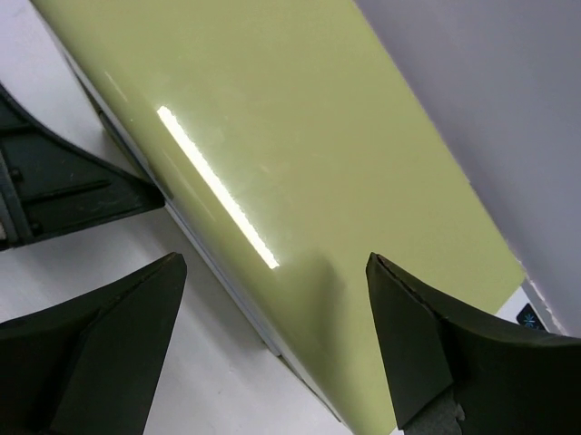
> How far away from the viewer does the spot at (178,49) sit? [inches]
6.5 inches
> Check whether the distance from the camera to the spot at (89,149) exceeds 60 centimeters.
no
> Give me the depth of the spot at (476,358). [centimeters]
6.5 centimeters
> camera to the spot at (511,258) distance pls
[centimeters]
21.6 centimeters
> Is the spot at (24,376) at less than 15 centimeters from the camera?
yes
